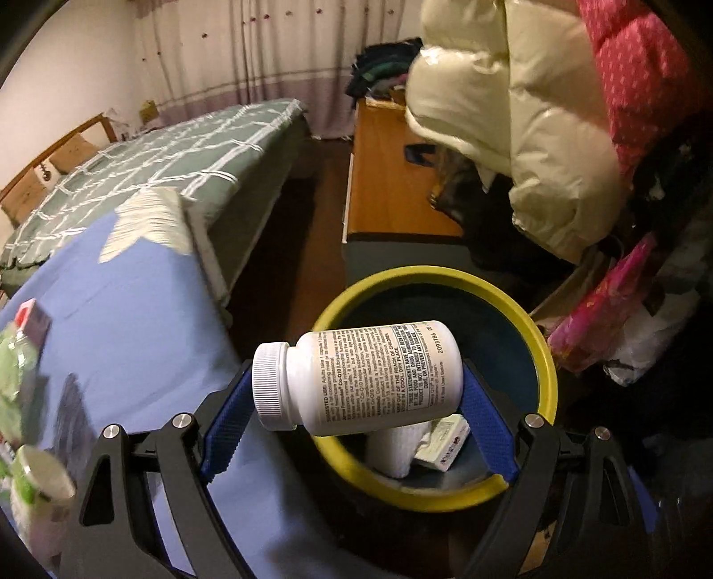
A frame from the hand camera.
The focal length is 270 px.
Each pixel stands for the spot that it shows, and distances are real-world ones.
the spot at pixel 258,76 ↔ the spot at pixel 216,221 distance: 228.6cm
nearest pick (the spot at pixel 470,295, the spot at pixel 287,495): The spot at pixel 287,495
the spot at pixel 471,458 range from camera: 26.5cm
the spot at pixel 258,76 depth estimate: 192.7cm
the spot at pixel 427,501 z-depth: 14.1cm
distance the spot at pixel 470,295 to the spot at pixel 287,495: 25.3cm
